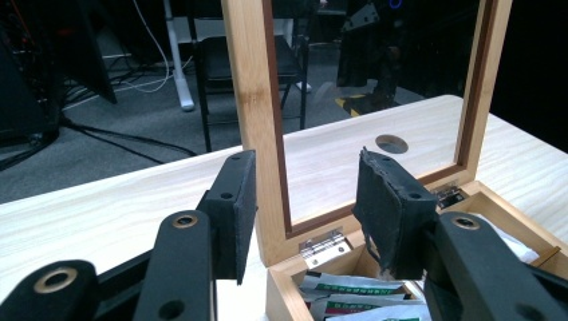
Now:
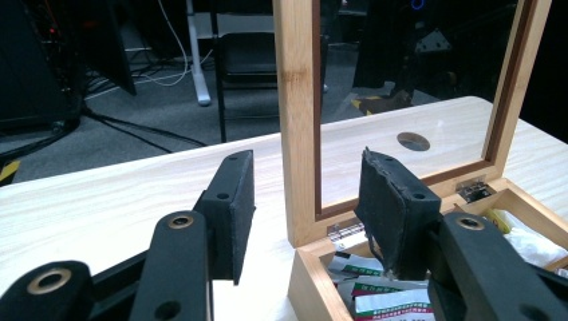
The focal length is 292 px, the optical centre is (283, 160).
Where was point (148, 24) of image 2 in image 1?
[126, 30]
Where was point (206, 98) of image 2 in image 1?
[190, 103]
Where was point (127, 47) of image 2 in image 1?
[106, 54]
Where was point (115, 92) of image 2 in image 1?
[95, 101]
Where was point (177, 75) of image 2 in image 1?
[159, 81]
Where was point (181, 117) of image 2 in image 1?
[164, 123]
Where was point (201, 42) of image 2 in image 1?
[182, 46]
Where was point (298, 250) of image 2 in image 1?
[270, 270]
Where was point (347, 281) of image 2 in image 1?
[319, 301]
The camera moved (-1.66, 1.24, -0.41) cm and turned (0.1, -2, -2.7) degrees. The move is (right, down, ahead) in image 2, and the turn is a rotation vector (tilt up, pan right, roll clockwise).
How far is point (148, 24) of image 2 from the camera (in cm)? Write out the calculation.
In image 1: (126, 30)
Lens distortion: small
Corrected for the turn = (126, 30) rotated by (-0.1, 2, 2.7) degrees = (145, 26)
Disparity in x = 145 - 148 = -3 px, too small to triangulate
Depth ≈ 179.9 cm
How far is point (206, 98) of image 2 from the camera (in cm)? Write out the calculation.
In image 1: (190, 103)
Lens distortion: small
Corrected for the turn = (190, 103) rotated by (-0.1, 2, 2.7) degrees = (204, 100)
Disparity in x = 204 - 206 = -2 px, too small to triangulate
Depth ≈ 164.1 cm
